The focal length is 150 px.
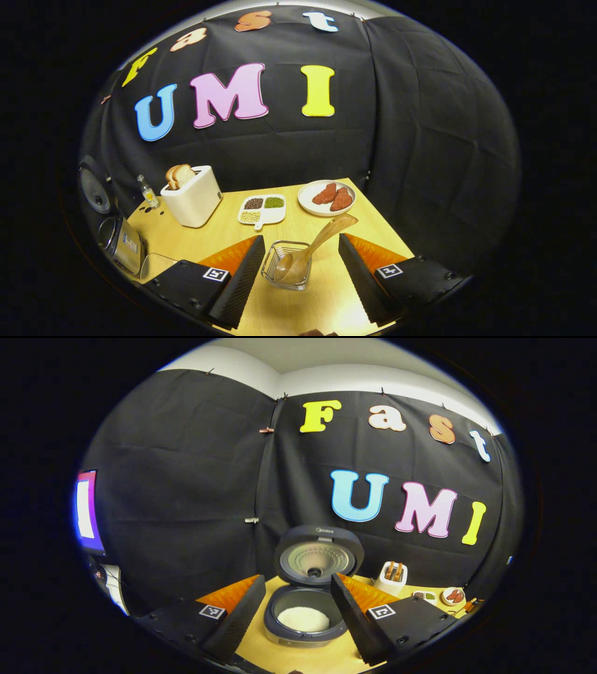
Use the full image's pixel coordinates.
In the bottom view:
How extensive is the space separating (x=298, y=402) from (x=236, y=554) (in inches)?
56.83

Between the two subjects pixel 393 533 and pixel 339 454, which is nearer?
pixel 393 533

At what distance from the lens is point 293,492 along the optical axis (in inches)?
37.25

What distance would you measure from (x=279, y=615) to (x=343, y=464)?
2.864 ft

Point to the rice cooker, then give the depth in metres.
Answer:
(307,611), 0.390 metres

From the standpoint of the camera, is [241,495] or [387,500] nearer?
[387,500]

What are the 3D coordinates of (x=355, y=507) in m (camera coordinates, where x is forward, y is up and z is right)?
(0.774, 0.006, 0.308)

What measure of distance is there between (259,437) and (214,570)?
3.588 feet

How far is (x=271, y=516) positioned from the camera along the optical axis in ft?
3.354

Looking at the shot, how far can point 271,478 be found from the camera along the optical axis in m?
1.036

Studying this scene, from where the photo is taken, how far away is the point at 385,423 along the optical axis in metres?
0.636

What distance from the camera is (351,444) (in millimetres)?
778

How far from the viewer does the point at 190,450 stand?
55.9cm

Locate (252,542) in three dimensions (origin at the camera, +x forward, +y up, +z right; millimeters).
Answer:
(1038, -286, -345)

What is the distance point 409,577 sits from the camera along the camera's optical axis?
0.594m

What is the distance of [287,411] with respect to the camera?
1008 mm

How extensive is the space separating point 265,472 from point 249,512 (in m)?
0.339

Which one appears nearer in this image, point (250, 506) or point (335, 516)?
point (335, 516)
